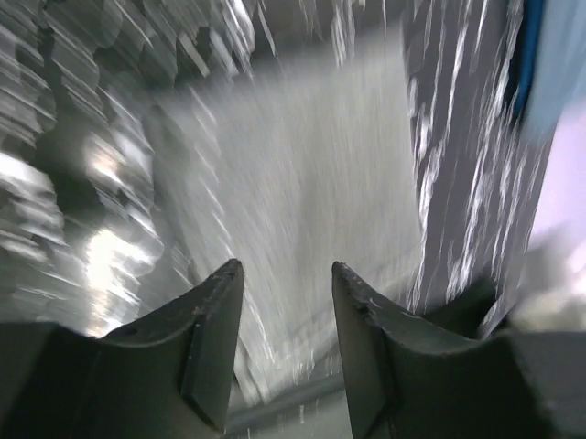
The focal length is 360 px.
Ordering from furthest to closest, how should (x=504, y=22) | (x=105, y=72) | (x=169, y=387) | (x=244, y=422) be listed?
(x=504, y=22), (x=244, y=422), (x=105, y=72), (x=169, y=387)

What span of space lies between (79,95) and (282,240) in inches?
6.64

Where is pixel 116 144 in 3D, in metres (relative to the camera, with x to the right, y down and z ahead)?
(-0.102, -0.045, 0.204)

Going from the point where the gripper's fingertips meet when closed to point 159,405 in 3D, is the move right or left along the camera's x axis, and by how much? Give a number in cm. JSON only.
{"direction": "left", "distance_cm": 2.1}

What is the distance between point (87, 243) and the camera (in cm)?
20.5

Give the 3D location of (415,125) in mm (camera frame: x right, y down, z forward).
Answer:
(128, -103, 377)

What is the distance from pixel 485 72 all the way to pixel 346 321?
460 mm

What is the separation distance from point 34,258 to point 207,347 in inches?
6.31

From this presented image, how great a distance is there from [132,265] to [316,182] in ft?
0.513

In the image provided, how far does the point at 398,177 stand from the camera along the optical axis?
0.377 metres

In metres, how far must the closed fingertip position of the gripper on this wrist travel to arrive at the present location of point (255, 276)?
0.139

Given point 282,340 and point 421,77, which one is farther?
point 421,77

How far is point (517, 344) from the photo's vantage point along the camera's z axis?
0.111 ft

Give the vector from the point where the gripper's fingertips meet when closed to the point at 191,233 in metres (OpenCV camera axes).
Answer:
(-0.068, -0.012, 0.094)

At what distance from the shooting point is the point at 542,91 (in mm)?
494

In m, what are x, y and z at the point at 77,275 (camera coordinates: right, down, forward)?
(-0.126, 0.031, 0.205)

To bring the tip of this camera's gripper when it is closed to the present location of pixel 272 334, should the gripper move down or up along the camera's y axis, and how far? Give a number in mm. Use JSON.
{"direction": "down", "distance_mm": 78}

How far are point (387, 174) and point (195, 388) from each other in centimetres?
32.3

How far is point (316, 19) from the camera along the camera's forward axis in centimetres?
27.1

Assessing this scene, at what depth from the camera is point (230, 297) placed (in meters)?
0.112

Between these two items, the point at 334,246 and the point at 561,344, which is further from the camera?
the point at 334,246

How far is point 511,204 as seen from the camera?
0.586m

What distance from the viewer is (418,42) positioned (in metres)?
0.353

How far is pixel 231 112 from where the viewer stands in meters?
0.243

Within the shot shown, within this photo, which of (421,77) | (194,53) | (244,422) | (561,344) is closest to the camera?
(561,344)

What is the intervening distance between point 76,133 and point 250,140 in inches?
4.26

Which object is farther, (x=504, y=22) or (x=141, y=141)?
(x=504, y=22)
